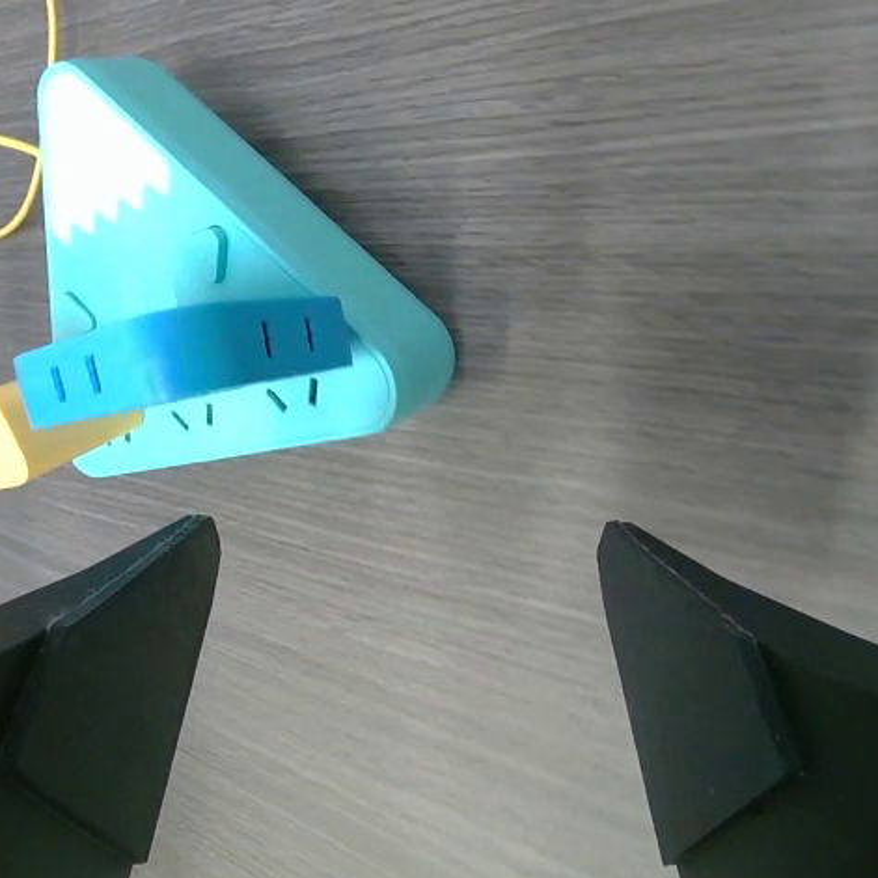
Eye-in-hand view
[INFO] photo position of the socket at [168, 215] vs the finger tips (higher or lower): Higher.
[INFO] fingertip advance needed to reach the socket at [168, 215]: 8.4 cm.
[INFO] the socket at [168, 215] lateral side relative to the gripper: Left.
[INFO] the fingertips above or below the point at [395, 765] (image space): Above.
